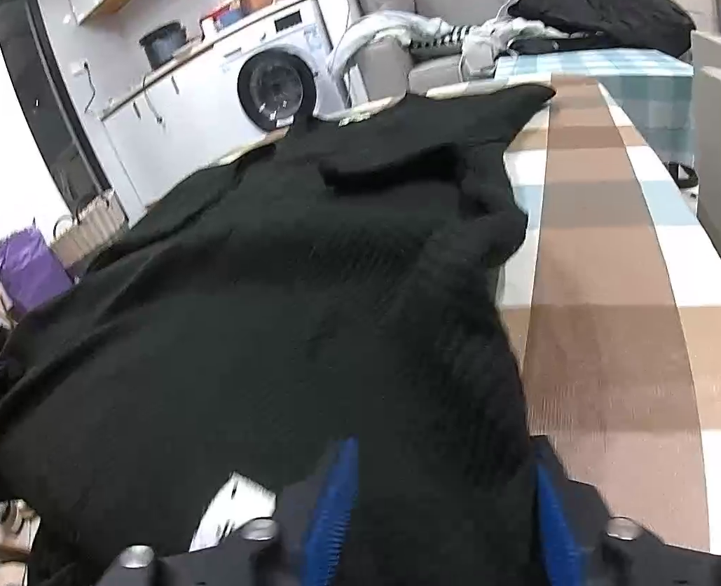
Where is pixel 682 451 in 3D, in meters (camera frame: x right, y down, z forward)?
(0.105, 0.051, 0.106)

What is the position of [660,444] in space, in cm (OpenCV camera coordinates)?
(9.9, 4.9, 11.2)

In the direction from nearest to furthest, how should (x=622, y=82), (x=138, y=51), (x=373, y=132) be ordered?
1. (x=373, y=132)
2. (x=622, y=82)
3. (x=138, y=51)

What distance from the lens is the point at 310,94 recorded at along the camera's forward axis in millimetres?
2360

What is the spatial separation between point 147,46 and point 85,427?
360.1 cm

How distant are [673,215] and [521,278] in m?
0.115

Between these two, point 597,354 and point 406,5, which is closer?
point 597,354

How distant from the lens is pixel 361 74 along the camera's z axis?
208.6 cm

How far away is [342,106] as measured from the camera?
2428 mm

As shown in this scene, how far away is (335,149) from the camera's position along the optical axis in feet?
1.591

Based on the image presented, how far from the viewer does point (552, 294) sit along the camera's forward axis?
0.192 metres

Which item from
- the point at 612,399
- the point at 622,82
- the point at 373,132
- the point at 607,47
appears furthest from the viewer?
the point at 607,47

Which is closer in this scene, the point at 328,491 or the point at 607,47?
the point at 328,491

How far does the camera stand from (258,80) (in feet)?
8.149

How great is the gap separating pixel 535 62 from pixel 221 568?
180.8cm

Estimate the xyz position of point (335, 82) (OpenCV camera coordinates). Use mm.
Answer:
(-184, -1233, 2321)

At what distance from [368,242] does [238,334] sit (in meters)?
0.093

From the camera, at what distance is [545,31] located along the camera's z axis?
5.328ft

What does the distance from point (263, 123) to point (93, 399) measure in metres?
2.620

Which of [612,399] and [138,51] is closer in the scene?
[612,399]

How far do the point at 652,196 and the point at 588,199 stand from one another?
45 millimetres

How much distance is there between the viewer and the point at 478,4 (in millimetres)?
2308

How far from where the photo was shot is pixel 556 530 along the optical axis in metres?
0.074
